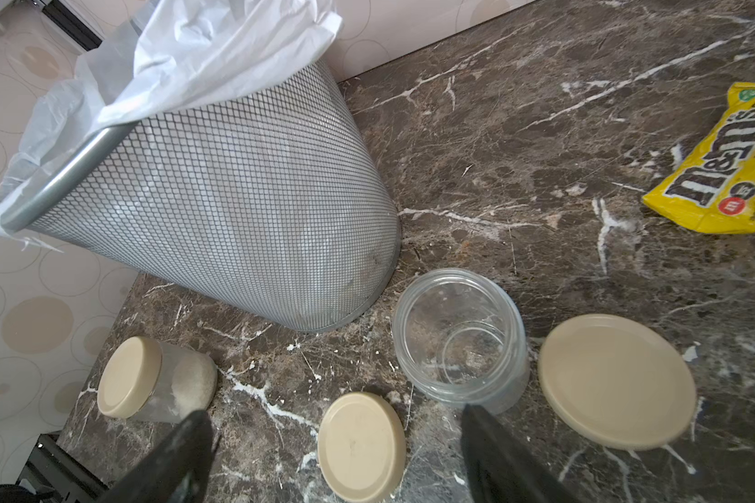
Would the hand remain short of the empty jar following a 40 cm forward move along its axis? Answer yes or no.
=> no
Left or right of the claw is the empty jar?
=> Right, as far as I can tell.
